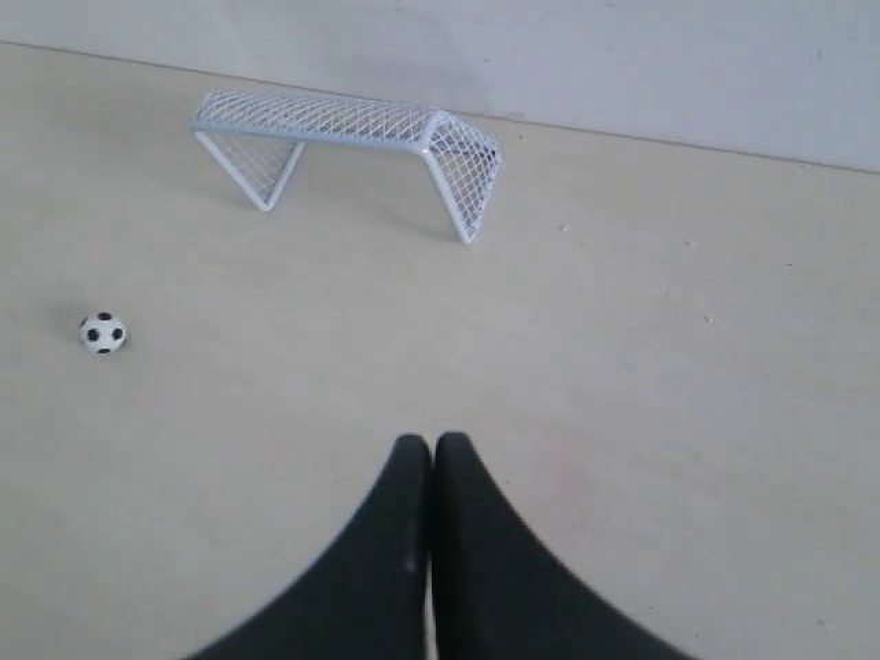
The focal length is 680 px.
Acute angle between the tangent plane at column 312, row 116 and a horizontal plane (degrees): 17
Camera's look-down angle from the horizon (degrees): 61
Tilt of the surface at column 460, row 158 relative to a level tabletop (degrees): 90
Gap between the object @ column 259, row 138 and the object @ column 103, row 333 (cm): 15
